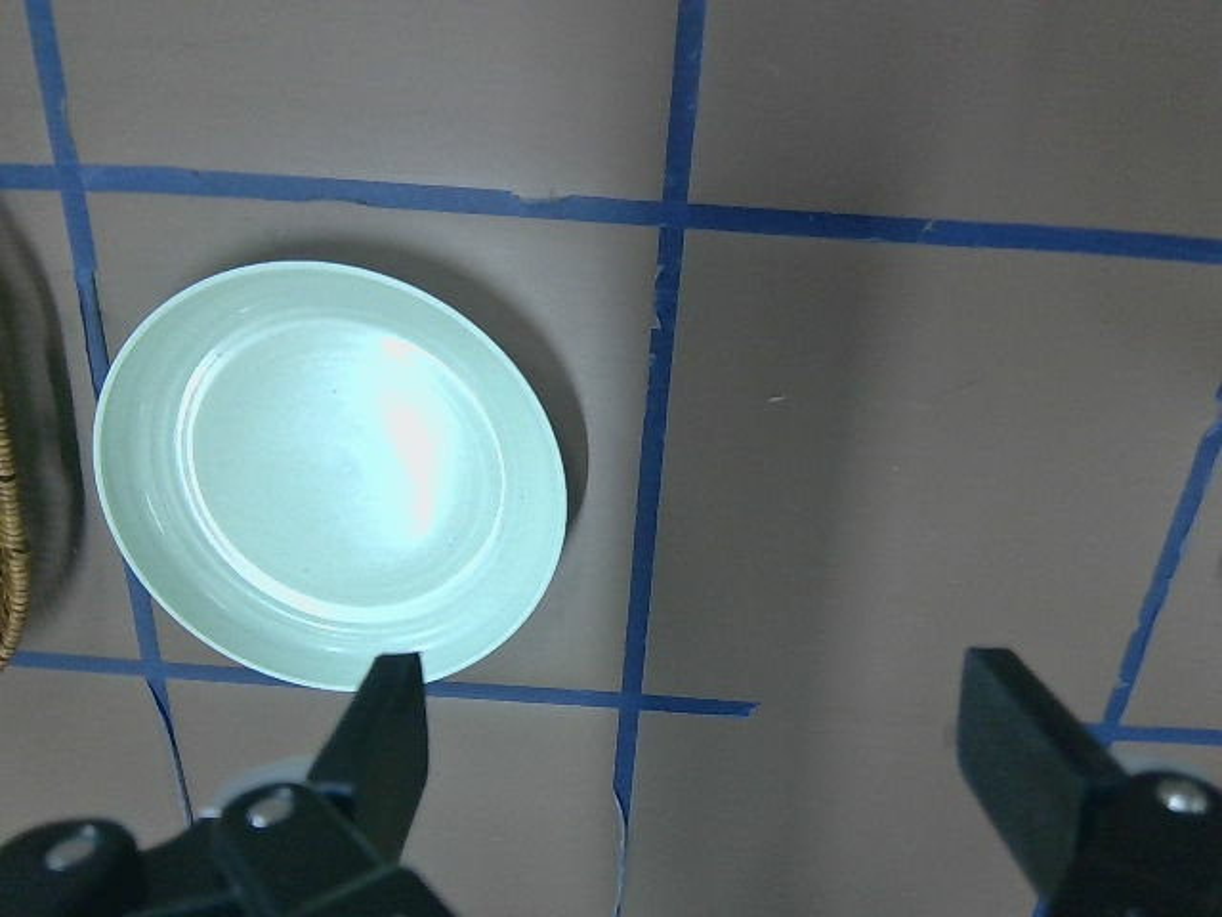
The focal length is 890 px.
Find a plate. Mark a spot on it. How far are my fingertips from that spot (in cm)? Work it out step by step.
Where the fingertips would meet: pixel (689, 672), depth ≈ 15.9 cm
Plate: pixel (329, 469), depth ≈ 38.9 cm
Forward = object depth − fingertip depth = 38.9 − 15.9 = 23.0 cm
Right of the fingertips ≈ -14.1 cm
Down from the fingertips ≈ -3.3 cm
Straight-line distance = √(forward² + right² + down²) = √(23.0² + (-14.1)² + (-3.3)²) = 27.2 cm
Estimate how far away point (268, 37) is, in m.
0.33
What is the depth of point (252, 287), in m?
0.34
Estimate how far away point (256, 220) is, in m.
0.35
